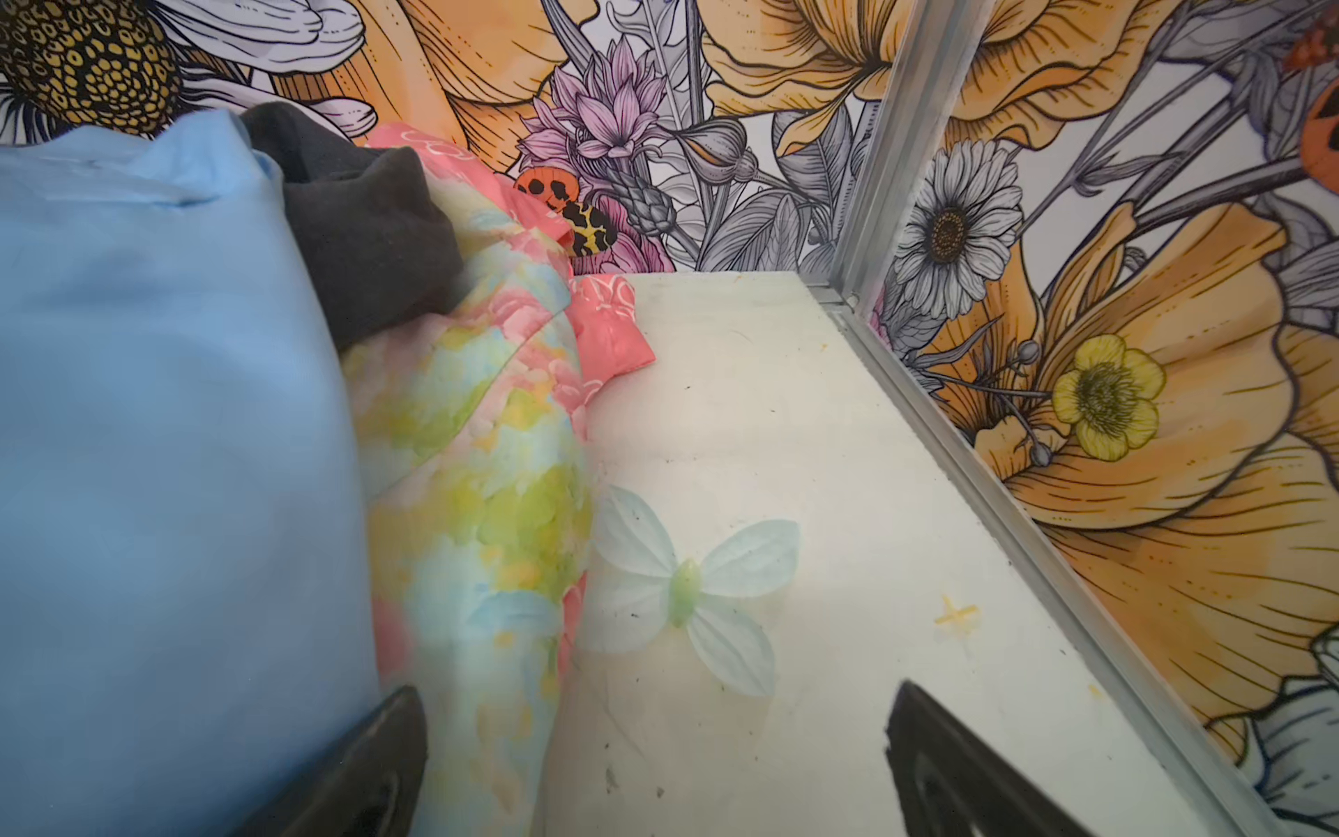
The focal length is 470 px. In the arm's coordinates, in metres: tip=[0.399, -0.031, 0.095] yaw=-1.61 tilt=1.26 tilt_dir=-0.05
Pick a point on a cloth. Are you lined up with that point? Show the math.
Cloth: pixel (178, 257)
Spot straight below the gripper: (639, 807)
Gap right in the picture ≈ -0.113 m
Gap up in the picture ≈ 0.076 m
Picture right, in the arm's axes = (cos(yaw), sin(yaw)) = (cos(-1.61), sin(-1.61)) = (-0.039, -0.999)
Picture up, in the arm's axes = (-sin(yaw), cos(yaw)) = (0.999, -0.039)
Move = gap right * picture right + gap up * picture up = -0.113 * (-0.039, -0.999) + 0.076 * (0.999, -0.039) = (0.080, 0.110) m
Target = tip + move = (0.399, -0.031) + (0.080, 0.110) = (0.479, 0.079) m
Distance to move = sqrt(0.080^2 + 0.110^2) = 0.136 m
Lined up (within 0.02 m)? 0.136 >= 0.02, so no
